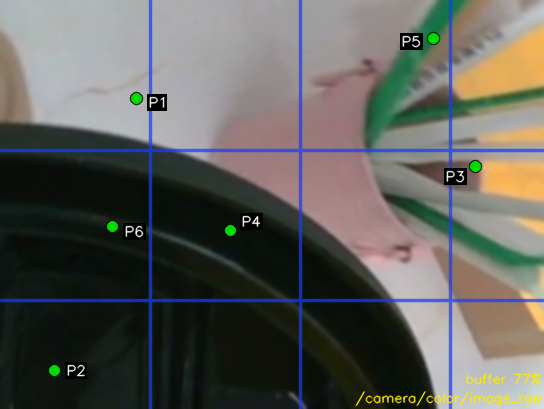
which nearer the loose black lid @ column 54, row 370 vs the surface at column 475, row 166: The loose black lid @ column 54, row 370.
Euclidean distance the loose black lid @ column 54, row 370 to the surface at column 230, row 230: 1.6 inches.
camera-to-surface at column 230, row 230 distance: 3.1 inches.
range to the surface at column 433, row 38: 12.5 inches.
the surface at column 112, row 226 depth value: 3.0 inches.
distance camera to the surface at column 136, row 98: 16.2 inches.
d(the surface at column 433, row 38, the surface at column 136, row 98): 6.5 inches.
